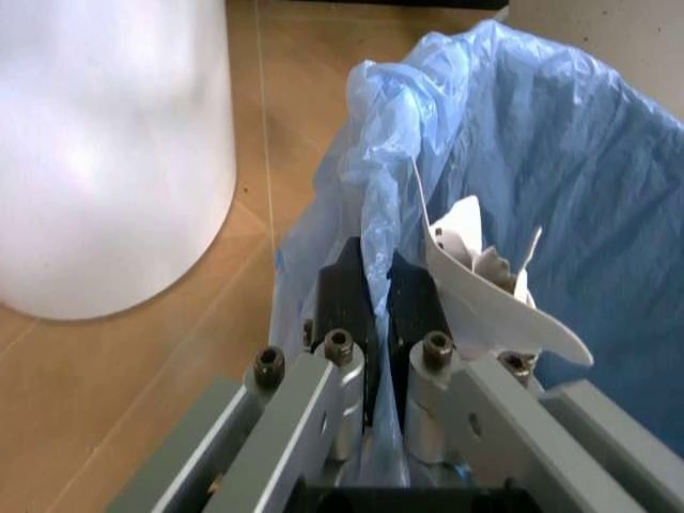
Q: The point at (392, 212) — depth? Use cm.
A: Maybe 11.2 centimeters.
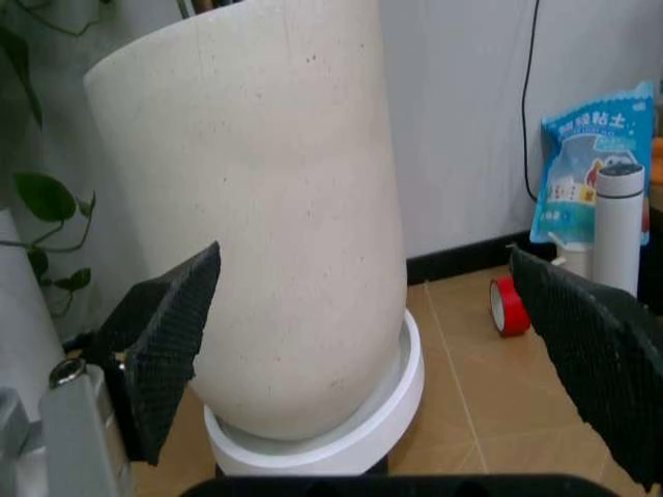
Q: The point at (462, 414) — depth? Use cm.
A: Maybe 57.7 centimeters.
